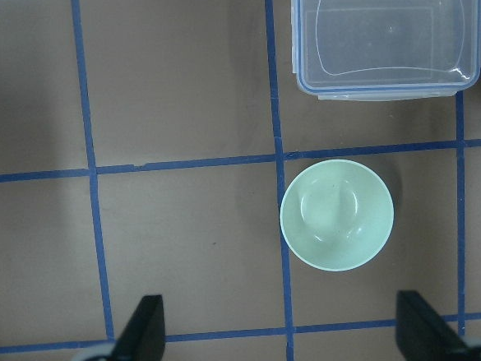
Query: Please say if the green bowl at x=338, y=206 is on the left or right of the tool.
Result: Right.
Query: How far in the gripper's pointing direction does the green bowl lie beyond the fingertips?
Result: 0.336 meters.
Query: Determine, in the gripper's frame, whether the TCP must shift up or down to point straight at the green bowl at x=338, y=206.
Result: Down.
